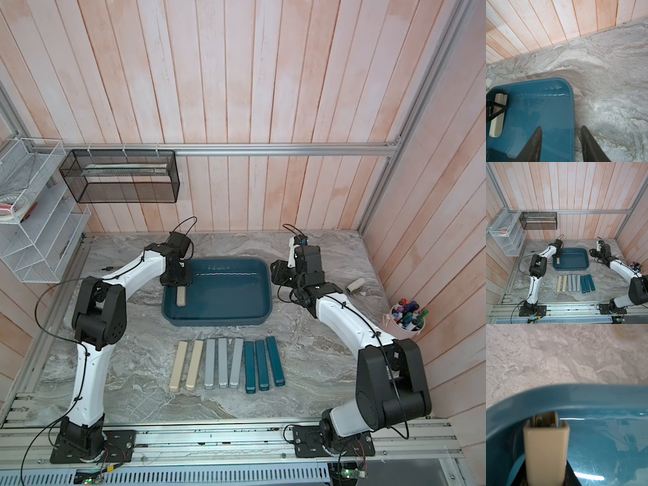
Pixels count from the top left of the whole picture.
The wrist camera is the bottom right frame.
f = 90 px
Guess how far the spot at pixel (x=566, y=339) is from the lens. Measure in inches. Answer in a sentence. Measured from the camera, the spot at pixel (x=566, y=339) is 3.6 inches away.
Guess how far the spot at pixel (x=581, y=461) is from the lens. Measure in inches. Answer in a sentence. Measured from the camera, the spot at pixel (x=581, y=461) is 4.6 inches away.
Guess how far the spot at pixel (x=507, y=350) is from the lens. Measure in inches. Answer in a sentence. Measured from the camera, the spot at pixel (x=507, y=350) is 3.1 inches away.
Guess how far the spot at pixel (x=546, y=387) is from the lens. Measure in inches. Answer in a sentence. Measured from the camera, the spot at pixel (x=546, y=387) is 3.7 inches away.
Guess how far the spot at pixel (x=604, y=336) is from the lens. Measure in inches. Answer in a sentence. Measured from the camera, the spot at pixel (x=604, y=336) is 4.1 inches away.
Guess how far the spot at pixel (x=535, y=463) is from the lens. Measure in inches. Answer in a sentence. Measured from the camera, the spot at pixel (x=535, y=463) is 2.2 inches away.
